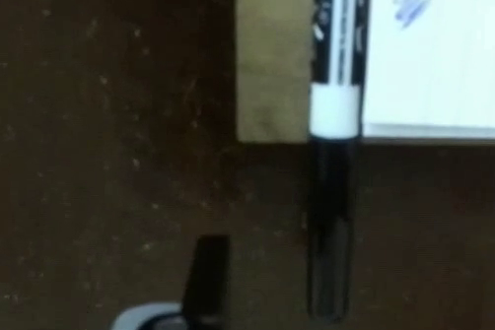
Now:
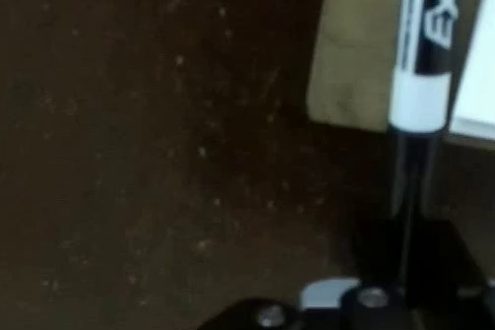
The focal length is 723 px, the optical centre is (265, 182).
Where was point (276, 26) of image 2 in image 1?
[188, 40]
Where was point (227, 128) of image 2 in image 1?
[155, 139]
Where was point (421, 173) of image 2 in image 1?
[328, 165]
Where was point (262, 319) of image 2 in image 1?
on the gripper
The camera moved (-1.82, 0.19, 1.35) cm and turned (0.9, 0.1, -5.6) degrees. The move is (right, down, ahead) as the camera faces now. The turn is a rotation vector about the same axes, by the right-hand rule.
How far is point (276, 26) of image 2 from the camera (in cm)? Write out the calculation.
In image 1: (188, 40)
Lens distortion: small
Without the rotation = (188, 40) rotated by (-0.9, -0.1, 5.6) degrees = (201, 45)
Shift in x = 201 - 276 = -75 px
Pixels from centre = 201 - 265 = -64 px
Depth = (focal length · move right - pixels from centre · move ahead) / shift = (723 · (-1.82) - (-64) · 1.35) / (-75) = (-1315.86 - (-86.4)) / (-75) = -1229.46 / (-75) = 16.4 cm
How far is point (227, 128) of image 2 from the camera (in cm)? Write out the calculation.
In image 1: (155, 139)
Lens distortion: small
Without the rotation = (155, 139) rotated by (-0.9, -0.1, 5.6) degrees = (158, 140)
Shift in x = 158 - 227 = -69 px
Pixels from centre = 158 - 265 = -107 px
Depth = (focal length · move right - pixels from centre · move ahead) / shift = (723 · (-1.82) - (-107) · 1.35) / (-69) = (-1315.86 - (-144.45)) / (-69) = -1171.41 / (-69) = 17.0 cm
